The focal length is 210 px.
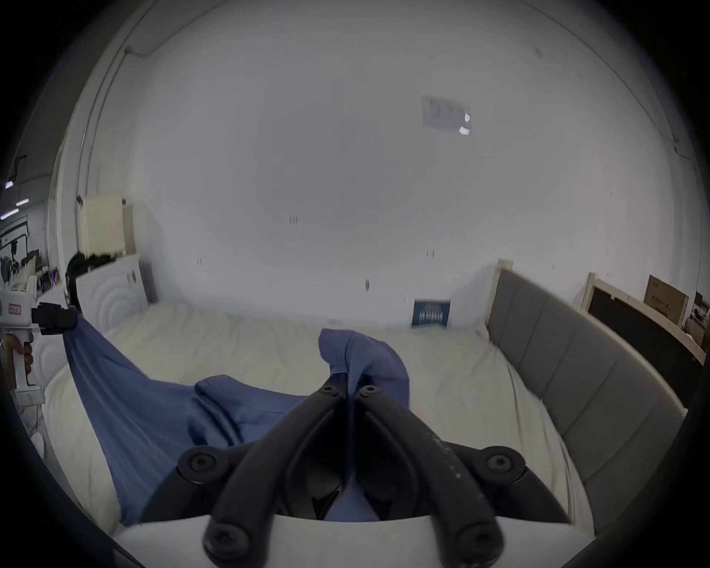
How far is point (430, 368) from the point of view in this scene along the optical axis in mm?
649

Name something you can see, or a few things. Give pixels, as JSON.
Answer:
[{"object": "grey padded headboard", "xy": [577, 368]}]

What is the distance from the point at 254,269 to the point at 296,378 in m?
0.64

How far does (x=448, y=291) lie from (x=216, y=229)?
1.24 metres

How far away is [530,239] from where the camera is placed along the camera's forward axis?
803mm

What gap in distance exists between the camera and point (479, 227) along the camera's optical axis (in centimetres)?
82.6

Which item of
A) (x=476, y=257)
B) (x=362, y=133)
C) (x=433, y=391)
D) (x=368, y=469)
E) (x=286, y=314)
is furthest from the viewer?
(x=286, y=314)

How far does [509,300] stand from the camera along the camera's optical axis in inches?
27.11

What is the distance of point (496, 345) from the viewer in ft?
2.35

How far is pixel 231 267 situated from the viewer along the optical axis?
101.5 cm

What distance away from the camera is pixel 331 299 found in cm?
100.8

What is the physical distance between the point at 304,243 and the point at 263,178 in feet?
1.25

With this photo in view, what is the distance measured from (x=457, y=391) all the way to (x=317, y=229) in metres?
0.83

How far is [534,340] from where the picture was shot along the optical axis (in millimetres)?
491

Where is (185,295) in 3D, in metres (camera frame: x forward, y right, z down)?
(1.123, -1.155, 0.072)

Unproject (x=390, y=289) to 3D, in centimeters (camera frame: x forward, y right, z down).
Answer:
(96.3, 16.3, 2.3)

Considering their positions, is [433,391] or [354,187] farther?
[354,187]

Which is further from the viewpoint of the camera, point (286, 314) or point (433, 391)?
point (286, 314)
